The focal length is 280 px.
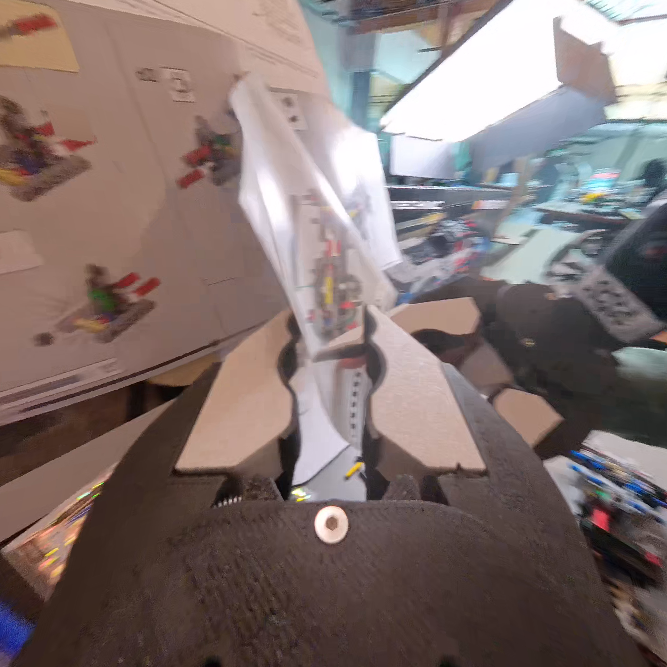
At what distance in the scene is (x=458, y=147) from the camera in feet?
2.01

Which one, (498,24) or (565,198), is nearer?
(498,24)

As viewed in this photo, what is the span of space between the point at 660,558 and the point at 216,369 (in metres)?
0.42

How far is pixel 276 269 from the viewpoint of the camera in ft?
0.35

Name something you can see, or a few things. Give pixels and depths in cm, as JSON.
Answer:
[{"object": "part-built model", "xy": [613, 498], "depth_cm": 30.2}, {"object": "instruction booklet", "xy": [119, 202], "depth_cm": 15.7}]

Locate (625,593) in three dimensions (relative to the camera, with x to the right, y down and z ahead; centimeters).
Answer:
(24.3, 21.6, 23.2)

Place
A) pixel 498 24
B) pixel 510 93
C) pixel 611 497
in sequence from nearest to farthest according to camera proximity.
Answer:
pixel 611 497 → pixel 498 24 → pixel 510 93

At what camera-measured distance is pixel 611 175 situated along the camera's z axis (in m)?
3.84

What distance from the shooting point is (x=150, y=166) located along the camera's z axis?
0.537 ft

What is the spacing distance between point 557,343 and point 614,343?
28 millimetres

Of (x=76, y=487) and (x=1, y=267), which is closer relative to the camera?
(x=1, y=267)

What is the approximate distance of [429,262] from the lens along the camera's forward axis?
585 millimetres

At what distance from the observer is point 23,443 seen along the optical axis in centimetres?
110.9

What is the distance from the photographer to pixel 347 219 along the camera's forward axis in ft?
0.43

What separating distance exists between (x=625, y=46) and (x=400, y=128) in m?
6.30

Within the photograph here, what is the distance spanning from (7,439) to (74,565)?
66.19 inches

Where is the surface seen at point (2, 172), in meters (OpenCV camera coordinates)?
(-0.157, -0.076, 0.132)

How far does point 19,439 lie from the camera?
1.12 m
